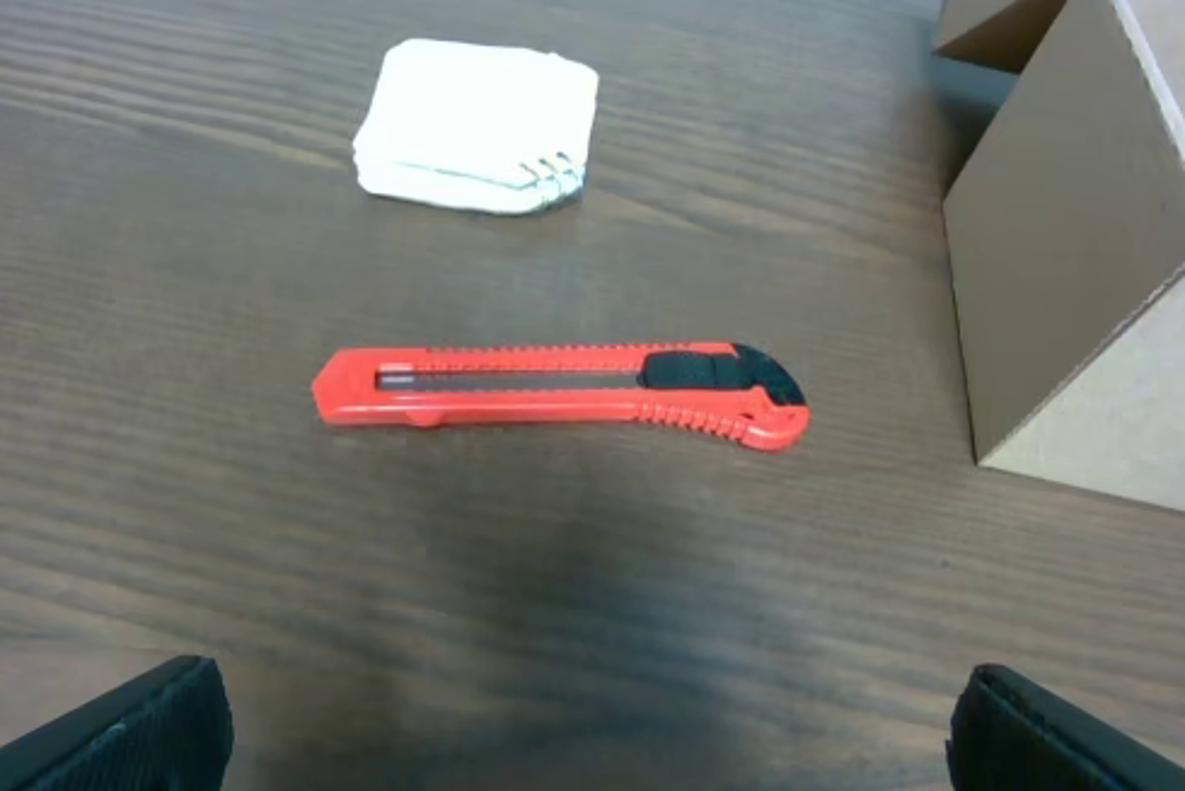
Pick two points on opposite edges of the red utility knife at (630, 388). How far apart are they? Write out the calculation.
Actual size ≈ 14.4 cm
Edges: (323, 371), (804, 399)
Apparent size = √((804 - 323)² + (399 - 371)²) = 482 px
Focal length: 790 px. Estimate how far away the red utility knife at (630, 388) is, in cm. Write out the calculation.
Depth = focal length × actual size / apparent size = 790 × 14.4 / 482 = 23.6 cm
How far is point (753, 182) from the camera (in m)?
0.317
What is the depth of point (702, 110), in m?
0.340
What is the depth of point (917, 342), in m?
0.280
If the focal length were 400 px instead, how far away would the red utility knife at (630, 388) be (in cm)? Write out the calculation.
Depth = focal length × actual size / apparent size = 400 × 14.4 / 482 = 12.0 cm
